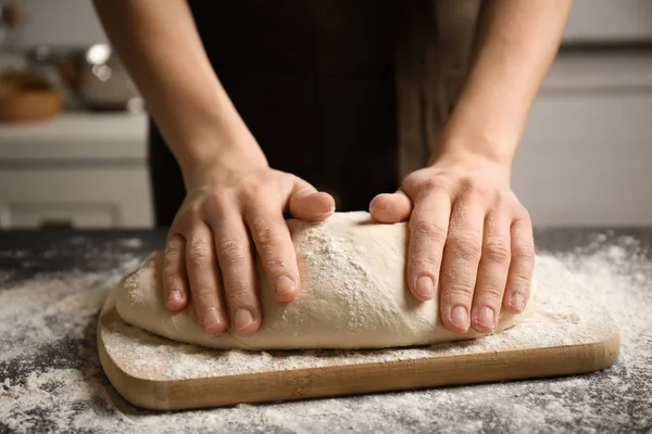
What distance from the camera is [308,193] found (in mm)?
901

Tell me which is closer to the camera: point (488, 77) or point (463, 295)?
point (463, 295)

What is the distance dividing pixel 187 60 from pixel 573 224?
186 centimetres

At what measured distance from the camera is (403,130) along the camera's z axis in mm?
1334

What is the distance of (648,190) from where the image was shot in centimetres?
249

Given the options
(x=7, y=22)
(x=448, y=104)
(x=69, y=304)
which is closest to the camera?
(x=69, y=304)

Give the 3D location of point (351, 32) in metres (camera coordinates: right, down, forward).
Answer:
(0.05, -0.36, 1.33)

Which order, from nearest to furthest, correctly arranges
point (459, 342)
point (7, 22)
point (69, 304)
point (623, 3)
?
point (459, 342)
point (69, 304)
point (623, 3)
point (7, 22)

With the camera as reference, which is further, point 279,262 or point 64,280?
point 64,280

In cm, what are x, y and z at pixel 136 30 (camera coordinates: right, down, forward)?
(-29, -29, 107)

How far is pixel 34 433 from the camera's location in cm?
71

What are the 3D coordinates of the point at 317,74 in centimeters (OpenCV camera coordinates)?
(-2, -28, 137)

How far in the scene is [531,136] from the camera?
2.47 meters

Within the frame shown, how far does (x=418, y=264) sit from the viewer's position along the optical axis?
2.70 ft

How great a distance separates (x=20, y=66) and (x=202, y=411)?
8.39 feet

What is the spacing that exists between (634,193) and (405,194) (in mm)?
1845

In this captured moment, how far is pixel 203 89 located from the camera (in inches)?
40.6

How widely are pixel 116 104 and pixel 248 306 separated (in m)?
2.13

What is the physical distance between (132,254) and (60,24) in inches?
79.5

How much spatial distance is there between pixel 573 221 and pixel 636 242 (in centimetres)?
133

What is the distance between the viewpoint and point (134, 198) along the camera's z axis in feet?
8.05

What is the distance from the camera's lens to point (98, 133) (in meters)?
2.41

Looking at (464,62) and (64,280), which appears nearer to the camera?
(64,280)
